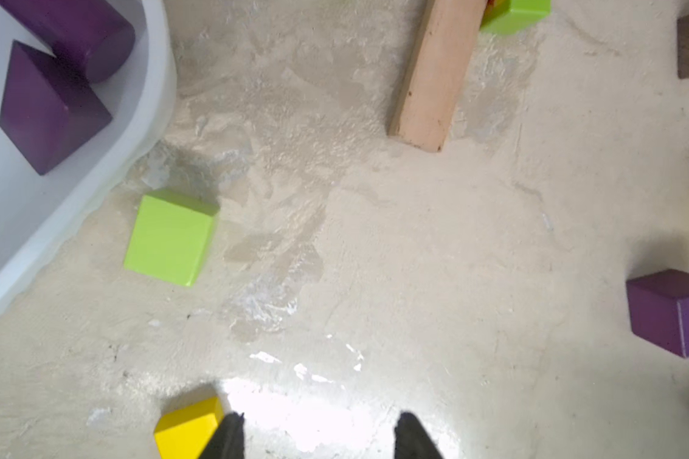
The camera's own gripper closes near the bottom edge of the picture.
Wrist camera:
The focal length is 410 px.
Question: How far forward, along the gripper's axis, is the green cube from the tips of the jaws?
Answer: About 80 millimeters

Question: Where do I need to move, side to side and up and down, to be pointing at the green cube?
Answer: Left: 61 millimeters, up: 1 millimeter

